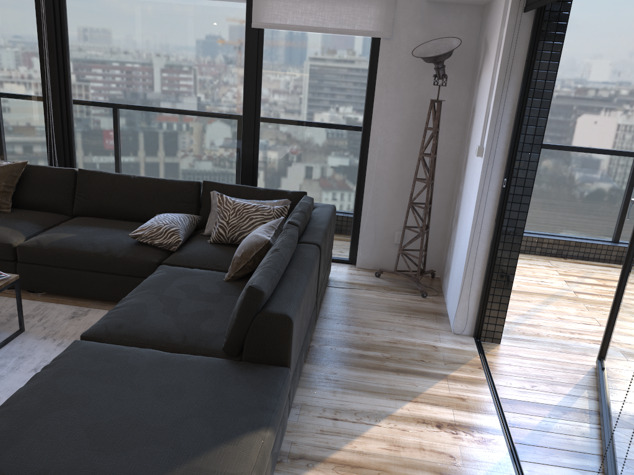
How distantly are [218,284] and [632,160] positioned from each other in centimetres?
413

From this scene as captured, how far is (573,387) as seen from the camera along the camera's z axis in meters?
3.12

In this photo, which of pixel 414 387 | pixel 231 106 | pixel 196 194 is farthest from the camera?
pixel 231 106

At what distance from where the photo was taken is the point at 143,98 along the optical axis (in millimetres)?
4422

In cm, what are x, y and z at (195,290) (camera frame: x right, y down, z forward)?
(-66, 24, 296)

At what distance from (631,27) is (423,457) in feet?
131

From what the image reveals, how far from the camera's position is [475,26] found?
388 cm

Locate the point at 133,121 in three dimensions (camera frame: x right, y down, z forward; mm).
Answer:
(-1503, -1020, 4495)

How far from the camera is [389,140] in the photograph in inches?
165

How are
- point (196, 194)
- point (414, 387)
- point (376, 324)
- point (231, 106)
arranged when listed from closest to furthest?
point (414, 387)
point (376, 324)
point (196, 194)
point (231, 106)

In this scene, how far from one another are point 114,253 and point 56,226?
0.81 meters

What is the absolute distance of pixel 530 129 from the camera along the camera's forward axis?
3111 mm

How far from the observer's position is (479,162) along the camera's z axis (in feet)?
10.9

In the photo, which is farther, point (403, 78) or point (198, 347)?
point (403, 78)

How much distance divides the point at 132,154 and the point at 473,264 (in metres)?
2.91

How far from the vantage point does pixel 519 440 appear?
263 cm

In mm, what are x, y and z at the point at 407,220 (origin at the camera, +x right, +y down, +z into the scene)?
(684, -193, 4170)

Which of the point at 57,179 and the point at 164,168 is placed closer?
the point at 57,179

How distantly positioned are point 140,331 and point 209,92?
2417 millimetres

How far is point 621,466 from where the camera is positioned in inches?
88.1

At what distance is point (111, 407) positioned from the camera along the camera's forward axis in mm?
1964

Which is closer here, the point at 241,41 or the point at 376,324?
the point at 376,324

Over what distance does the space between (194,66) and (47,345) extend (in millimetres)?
2386
